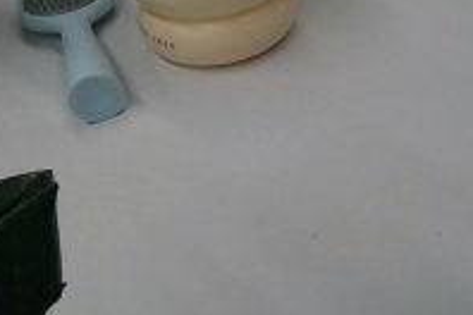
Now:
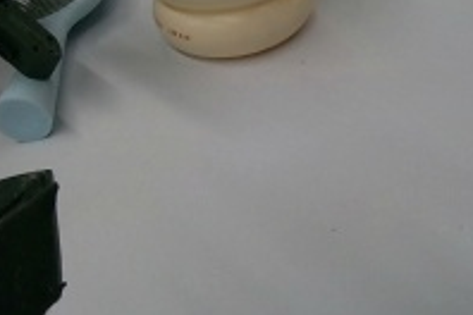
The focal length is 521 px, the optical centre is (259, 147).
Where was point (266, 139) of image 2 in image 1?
[249, 146]
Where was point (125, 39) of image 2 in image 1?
[110, 46]
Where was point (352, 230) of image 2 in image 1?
[333, 236]
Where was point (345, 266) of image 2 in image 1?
[326, 271]
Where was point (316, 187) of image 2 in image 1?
[298, 193]
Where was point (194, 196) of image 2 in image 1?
[178, 203]
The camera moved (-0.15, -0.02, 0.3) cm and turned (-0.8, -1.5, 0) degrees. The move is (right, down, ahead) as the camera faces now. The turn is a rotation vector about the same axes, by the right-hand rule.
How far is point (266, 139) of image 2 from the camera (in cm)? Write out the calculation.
Match in image 1: (249, 146)
Lens distortion: small
Without the rotation = (249, 146) rotated by (0.8, 1.5, 0) degrees = (263, 139)
Shift in x = 263 − 266 = -3 px, too small to triangulate
Estimated depth ≈ 26.3 cm
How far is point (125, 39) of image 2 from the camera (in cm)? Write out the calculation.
Match in image 1: (110, 46)
Lens distortion: small
Without the rotation = (110, 46) rotated by (0.8, 1.5, 0) degrees = (124, 39)
Shift in x = 124 − 125 = -1 px, too small to triangulate
Estimated depth ≈ 35.5 cm
